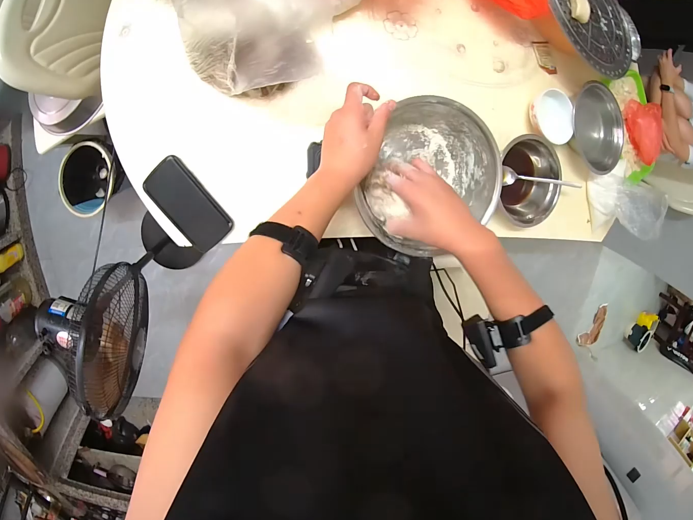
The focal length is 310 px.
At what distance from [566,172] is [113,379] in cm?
100.3

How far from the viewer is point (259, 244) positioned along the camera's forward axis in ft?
0.963

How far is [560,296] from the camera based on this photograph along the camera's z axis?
66.93 inches

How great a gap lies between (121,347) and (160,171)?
357 mm

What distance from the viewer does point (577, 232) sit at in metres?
0.645

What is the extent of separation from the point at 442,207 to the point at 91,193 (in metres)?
1.288

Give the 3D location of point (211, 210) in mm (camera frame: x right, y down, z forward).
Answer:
(-216, -82, 466)

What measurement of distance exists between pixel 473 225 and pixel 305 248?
0.209 metres

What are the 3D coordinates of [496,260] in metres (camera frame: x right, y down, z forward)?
(0.185, -0.002, 0.354)

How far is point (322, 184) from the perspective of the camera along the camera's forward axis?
344 millimetres

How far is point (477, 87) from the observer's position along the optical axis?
47.8 cm

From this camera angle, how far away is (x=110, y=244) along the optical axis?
46.25 inches

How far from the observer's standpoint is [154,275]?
1279 mm

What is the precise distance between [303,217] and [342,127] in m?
0.130

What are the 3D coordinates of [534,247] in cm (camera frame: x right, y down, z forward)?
(104.3, -9.1, 151.4)

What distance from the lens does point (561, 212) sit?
0.612 m

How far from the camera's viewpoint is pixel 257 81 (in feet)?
0.993
